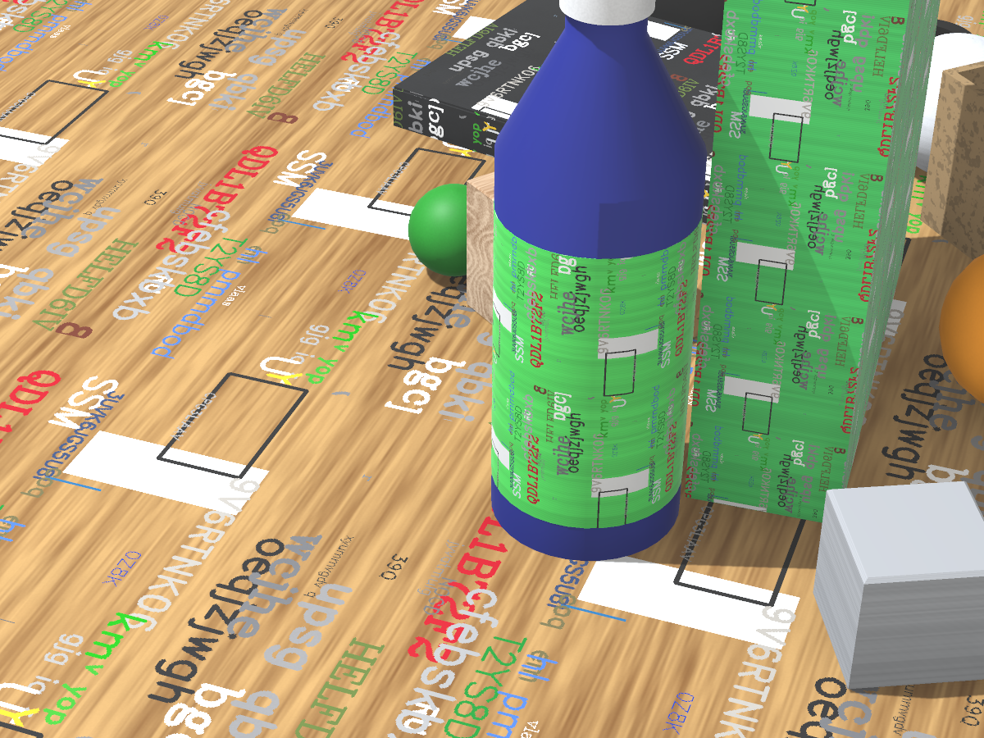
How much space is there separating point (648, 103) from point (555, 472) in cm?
13.8

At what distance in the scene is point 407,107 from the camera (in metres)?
0.965

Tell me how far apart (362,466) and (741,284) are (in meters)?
0.166

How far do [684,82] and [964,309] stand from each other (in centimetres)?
26.0

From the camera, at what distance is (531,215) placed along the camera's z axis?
0.634 metres

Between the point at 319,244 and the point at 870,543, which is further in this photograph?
the point at 319,244

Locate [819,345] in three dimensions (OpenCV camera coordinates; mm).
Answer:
(113, -8, 681)

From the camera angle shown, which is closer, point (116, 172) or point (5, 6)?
point (116, 172)

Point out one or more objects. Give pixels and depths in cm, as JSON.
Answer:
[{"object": "cube", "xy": [903, 583], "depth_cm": 62.6}]

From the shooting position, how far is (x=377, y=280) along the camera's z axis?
0.858 metres

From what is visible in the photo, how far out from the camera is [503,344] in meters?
0.675

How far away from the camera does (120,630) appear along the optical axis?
0.672 metres

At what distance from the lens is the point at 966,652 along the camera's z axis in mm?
646

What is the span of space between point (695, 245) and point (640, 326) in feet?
0.107

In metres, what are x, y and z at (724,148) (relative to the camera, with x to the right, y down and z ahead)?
(0.076, -0.072, 0.650)

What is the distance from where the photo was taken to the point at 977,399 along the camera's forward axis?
2.539 feet

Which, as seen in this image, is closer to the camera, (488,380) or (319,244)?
(488,380)

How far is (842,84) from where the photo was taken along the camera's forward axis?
62.5 centimetres
